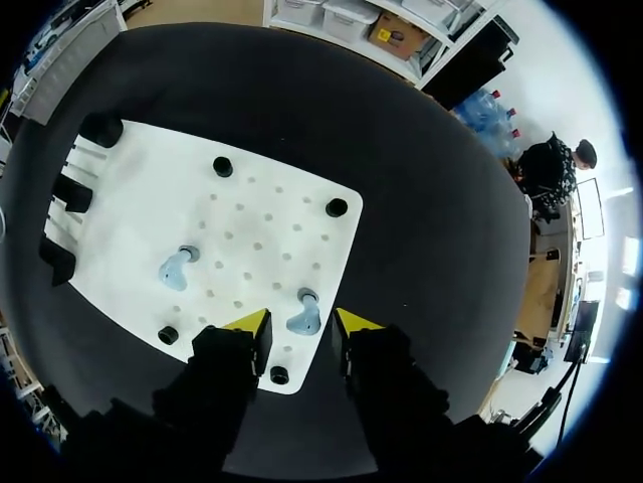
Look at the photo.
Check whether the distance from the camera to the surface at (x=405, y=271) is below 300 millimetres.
Yes.
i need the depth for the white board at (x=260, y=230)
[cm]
Roughly 13.4 centimetres.
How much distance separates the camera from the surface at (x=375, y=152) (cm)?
Roughly 16.4 centimetres.
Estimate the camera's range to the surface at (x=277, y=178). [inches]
Roughly 5.5 inches.
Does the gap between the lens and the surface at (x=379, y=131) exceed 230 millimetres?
No.
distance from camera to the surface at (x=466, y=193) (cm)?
Roughly 18.4 centimetres.
